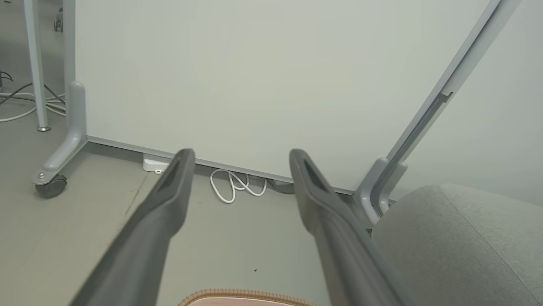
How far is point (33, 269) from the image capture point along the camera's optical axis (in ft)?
1.50

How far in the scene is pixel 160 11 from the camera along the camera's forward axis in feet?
1.77

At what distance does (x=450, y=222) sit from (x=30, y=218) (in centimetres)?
90.3

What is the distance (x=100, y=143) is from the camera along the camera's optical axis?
71.7 cm

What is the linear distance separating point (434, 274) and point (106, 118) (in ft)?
2.82

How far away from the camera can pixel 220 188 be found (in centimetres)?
83.1

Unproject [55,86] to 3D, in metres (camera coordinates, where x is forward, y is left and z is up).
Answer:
(1.003, 0.943, 0.289)

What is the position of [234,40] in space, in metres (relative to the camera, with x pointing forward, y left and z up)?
(0.600, 0.089, 0.275)

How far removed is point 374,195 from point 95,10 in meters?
1.01

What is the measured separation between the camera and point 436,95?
2.487ft

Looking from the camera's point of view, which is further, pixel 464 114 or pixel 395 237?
pixel 464 114

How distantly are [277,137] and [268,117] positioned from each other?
74 millimetres

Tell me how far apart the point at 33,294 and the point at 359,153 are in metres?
0.88

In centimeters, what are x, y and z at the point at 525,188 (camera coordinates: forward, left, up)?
(101.7, -97.2, -13.7)

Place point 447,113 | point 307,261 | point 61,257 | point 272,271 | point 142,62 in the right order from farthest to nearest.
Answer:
point 447,113 → point 307,261 → point 272,271 → point 142,62 → point 61,257

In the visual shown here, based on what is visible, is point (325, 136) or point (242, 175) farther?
point (242, 175)

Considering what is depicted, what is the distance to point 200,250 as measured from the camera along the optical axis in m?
0.63

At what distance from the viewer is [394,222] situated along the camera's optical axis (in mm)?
652

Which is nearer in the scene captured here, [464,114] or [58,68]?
[464,114]

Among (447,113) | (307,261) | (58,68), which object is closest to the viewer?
(307,261)

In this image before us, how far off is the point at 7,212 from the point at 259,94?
2.175ft

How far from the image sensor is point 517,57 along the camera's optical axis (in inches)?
27.65

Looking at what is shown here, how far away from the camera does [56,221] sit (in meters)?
0.55
